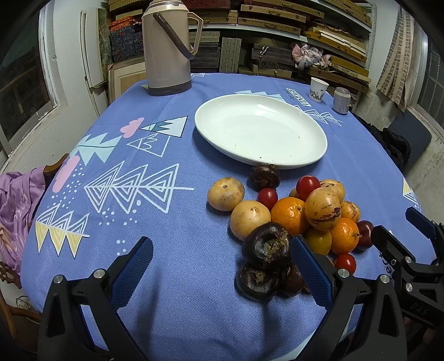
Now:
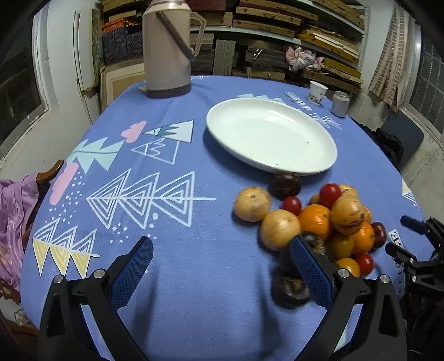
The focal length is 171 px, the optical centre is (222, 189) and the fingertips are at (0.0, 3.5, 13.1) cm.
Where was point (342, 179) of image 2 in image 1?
[332, 174]
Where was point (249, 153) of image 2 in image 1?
[233, 147]
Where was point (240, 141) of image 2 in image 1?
[226, 135]
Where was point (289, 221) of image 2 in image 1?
[256, 211]
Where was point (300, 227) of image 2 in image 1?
[269, 218]
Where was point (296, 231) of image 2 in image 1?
[263, 222]
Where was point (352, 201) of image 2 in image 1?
[326, 194]
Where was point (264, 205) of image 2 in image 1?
[234, 195]
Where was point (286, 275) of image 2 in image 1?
[249, 266]
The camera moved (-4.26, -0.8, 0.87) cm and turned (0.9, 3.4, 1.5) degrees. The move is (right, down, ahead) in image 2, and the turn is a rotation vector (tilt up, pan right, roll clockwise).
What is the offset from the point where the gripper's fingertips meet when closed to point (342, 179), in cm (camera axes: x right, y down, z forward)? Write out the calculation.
In image 1: (332, 174)
Lens distortion: too large to triangulate
Estimated depth ≈ 26.3 cm
Right of the camera ≈ 22.3 cm
Down from the camera ≈ -1.8 cm
From the fingertips = (right, down, depth) − fingertips = (22.3, -1.8, 26.3) − (0.0, 3.5, 13.1) = (22.3, -5.3, 13.2) cm
Is that point where the fingertips would close? no
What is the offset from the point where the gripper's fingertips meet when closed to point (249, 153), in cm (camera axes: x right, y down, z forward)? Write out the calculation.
In image 1: (233, 147)
Lens distortion: small
With the camera's turn undone = (233, 147) rotated by (-0.9, -3.4, -1.5) degrees = (222, 150)
Disparity in x = 222 − 249 = -27 px
Pixels from centre = 222 − 222 = 0 px
Depth = (focal length × move right − pixels from centre × move ahead) ÷ disparity = (171 × (-4.26) − 0 × 0.87) ÷ (-27) = (-728.46 − 0) ÷ (-27) = -728.46 ÷ (-27) = 27.0 cm
Right of the camera = (x − centre x) × depth ÷ focal length = (249 − 222) × 27.0 ÷ 171 = 4.3 cm
Down from the camera = (y − centre y) × depth ÷ focal length = (153 − 189) × 27.0 ÷ 171 = -5.7 cm
From the fingertips = (right, down, depth) − fingertips = (4.3, -5.7, 27.0) − (0.0, 3.5, 13.1) = (4.3, -9.2, 13.9) cm
Is that point where the fingertips would close? no
